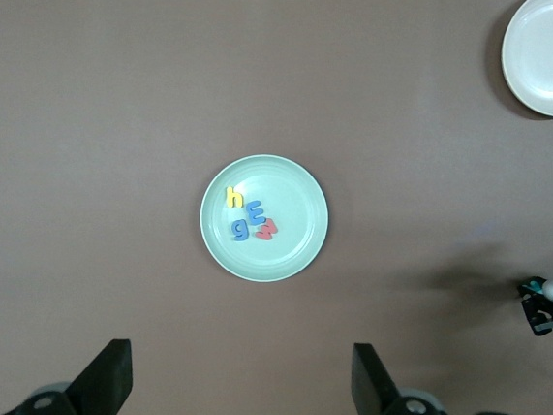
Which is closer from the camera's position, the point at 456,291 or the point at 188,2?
the point at 188,2

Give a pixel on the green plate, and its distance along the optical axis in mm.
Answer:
[294,188], 602 mm

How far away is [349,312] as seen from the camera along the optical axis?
625 mm

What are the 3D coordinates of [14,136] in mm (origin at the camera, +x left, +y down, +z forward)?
(423, -115, 592)

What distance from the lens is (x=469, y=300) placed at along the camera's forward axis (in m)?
0.631

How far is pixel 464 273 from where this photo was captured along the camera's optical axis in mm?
629

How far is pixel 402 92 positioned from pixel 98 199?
520 mm

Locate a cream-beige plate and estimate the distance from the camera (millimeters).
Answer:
(543,46), 606 millimeters

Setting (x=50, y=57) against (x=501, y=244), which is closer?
(x=50, y=57)

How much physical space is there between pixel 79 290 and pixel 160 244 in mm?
156

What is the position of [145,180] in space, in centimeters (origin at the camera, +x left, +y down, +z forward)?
(21.2, -4.3, 60.3)

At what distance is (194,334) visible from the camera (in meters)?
0.618

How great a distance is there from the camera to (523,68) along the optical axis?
60.5 cm

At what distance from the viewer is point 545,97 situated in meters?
0.609

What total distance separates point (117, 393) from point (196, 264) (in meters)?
0.484

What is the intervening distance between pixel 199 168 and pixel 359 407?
512 millimetres

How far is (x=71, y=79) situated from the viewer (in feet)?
1.941

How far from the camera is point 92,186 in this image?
600mm
